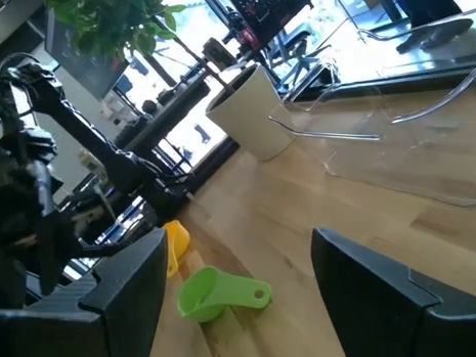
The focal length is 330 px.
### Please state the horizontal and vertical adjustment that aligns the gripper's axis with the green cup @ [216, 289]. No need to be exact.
1 cm to the left / 19 cm down.

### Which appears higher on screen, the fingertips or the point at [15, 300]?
The fingertips.

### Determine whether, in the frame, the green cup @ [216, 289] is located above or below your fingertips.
Below.

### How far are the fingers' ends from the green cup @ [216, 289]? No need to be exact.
Around 28 cm.

